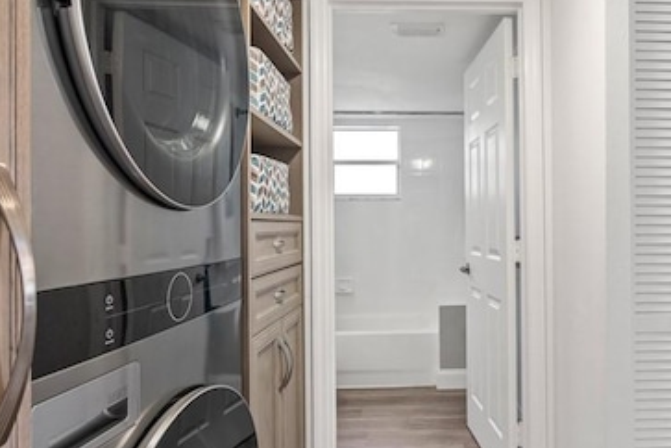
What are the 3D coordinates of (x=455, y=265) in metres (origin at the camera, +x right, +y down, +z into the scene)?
(1.00, 0.34, 4.72)

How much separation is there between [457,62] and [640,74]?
76.3 inches

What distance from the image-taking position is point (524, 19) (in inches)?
90.4

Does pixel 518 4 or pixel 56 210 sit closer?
pixel 56 210

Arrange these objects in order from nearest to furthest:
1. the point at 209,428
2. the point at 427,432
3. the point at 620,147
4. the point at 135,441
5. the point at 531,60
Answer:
1. the point at 135,441
2. the point at 209,428
3. the point at 620,147
4. the point at 531,60
5. the point at 427,432

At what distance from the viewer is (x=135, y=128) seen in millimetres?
930

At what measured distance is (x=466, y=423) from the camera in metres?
3.39

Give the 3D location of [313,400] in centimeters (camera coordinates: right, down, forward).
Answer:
(-7, 69, 234)

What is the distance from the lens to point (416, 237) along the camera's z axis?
15.6 ft

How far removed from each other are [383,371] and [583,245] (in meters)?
2.74

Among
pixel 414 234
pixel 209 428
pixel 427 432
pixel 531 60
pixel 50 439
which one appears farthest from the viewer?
pixel 414 234

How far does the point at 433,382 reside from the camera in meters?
4.25

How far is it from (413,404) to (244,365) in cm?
254

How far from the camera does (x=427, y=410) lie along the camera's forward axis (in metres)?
3.69

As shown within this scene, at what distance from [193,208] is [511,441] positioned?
188 centimetres

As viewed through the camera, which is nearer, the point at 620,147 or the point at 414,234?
the point at 620,147

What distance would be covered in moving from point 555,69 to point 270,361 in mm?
1507

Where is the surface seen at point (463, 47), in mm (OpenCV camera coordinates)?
(719, -985, 3203)

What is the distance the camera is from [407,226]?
4745 millimetres

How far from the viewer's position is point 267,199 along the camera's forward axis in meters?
1.87

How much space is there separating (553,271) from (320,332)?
3.12ft

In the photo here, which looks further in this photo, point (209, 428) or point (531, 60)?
point (531, 60)

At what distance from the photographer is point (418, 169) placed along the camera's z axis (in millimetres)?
4721
